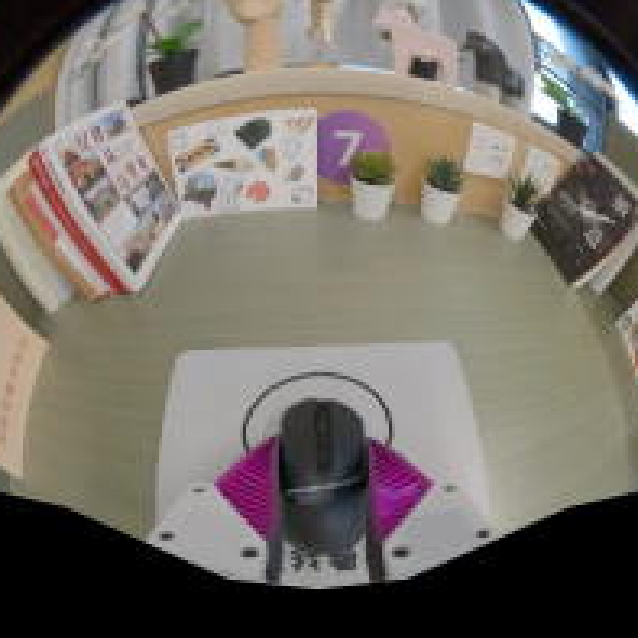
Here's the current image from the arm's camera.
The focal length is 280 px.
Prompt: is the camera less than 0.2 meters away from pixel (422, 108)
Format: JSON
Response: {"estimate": false}

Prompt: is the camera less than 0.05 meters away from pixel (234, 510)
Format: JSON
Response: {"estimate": false}

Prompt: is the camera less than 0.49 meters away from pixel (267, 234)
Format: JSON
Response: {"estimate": true}

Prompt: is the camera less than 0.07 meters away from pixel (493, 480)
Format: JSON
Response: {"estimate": false}

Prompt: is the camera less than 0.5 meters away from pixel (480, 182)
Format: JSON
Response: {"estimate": true}

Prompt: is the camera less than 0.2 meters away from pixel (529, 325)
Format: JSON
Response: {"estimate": false}

